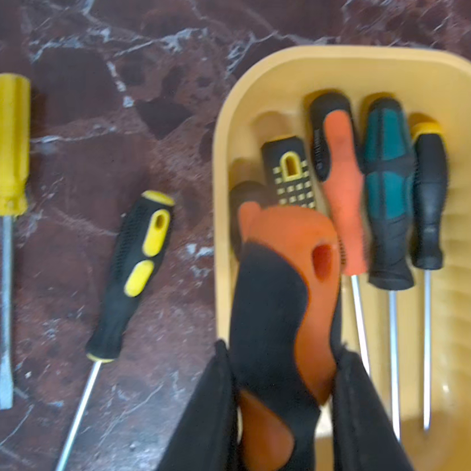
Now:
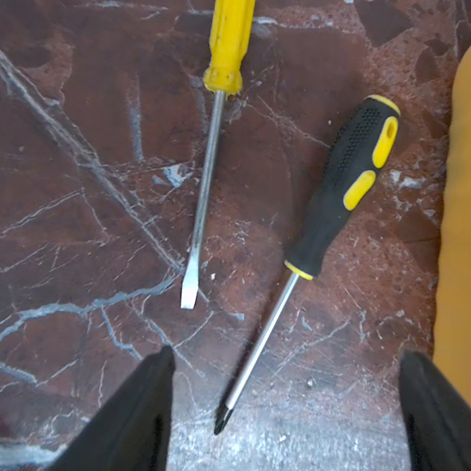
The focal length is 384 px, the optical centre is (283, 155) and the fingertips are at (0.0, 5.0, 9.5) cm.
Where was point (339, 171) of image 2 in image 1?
[118, 265]
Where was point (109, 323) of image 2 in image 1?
out of view
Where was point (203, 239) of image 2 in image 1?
[12, 345]
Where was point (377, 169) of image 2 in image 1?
[153, 256]
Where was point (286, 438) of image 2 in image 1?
out of view
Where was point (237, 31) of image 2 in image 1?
[10, 164]
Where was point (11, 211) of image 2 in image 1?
out of view
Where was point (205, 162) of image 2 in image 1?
[3, 279]
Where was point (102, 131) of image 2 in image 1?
out of view
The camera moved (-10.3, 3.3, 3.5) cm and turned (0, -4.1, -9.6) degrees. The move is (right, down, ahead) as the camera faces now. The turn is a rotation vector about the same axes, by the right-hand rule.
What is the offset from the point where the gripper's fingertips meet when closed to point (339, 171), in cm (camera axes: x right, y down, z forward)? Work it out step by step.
Same point in image 1: (118, 265)
Lens distortion: small
Without the rotation = (118, 265) rotated by (0, 4.1, 9.6) degrees = (134, 236)
Shift in x = 134 - 339 = -205 px
Pixels from centre = 134 - 283 = -149 px
Depth = (focal length × move right - pixels from centre × move ahead) / shift = (384 × (-10.3) - (-149) × 3.5) / (-205) = (-3955.2 - (-521.5)) / (-205) = -3433.7 / (-205) = 16.7 cm
Right of the camera = (x - centre x) × depth / focal length = (339 - 283) × 16.7 / 384 = 2.4 cm
Down from the camera = (y - centre y) × depth / focal length = (171 - 155) × 16.7 / 384 = 0.7 cm
Offset = (right, down, depth) - fingertips = (2.4, 0.7, 16.7) - (0.0, 5.0, 9.5) = (2.4, -4.3, 7.2) cm
Between the fingers? no
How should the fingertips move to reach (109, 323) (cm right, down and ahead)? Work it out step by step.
Same point in image 1: out of view, so can't triangulate
Depth by eye ≈ 16.7 cm
Right of the camera ≈ -7.6 cm
Down from the camera ≈ 6.9 cm
Offset = (right, down, depth) - fingertips = (-7.6, 6.9, 16.7) - (0.0, 5.0, 9.5) = (-7.6, 1.9, 7.2) cm
Between the fingers? no
